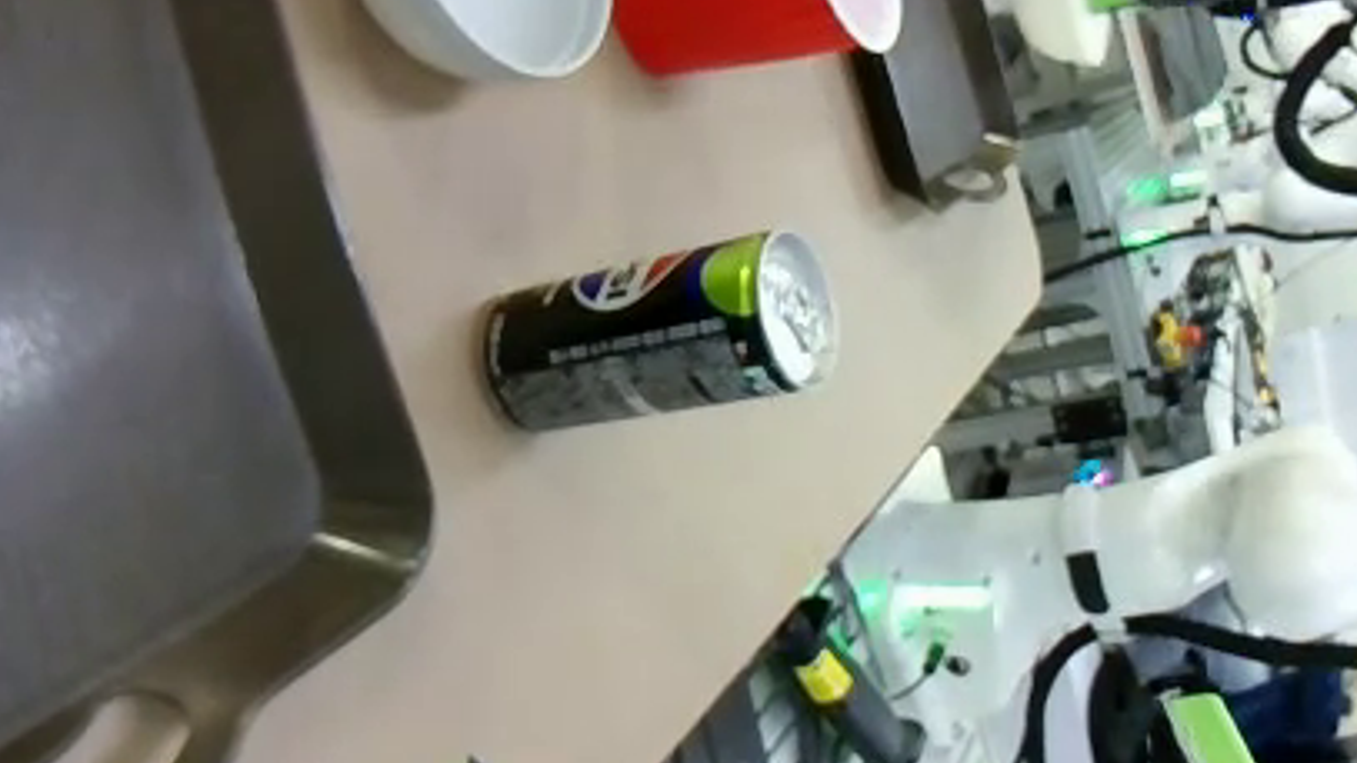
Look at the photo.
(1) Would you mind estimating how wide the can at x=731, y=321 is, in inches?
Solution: About 2.0 inches, judging by the image.
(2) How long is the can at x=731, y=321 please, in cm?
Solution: Estimated 12.6 centimetres.
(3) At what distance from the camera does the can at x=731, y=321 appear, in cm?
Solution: Roughly 37.4 centimetres.
